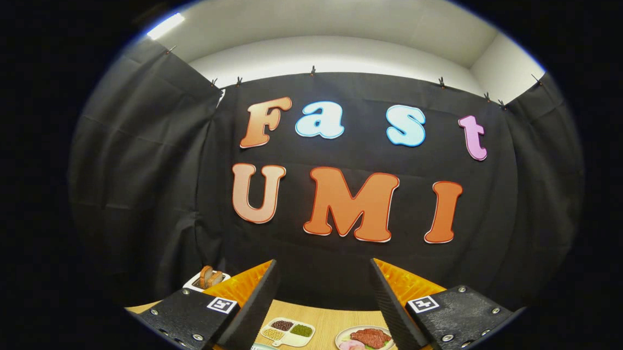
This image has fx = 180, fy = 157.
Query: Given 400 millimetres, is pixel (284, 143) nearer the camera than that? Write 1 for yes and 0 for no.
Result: 0
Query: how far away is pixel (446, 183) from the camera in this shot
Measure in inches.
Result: About 23.5 inches
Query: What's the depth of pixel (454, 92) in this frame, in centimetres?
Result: About 65.9 centimetres
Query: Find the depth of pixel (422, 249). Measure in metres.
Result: About 0.574 metres
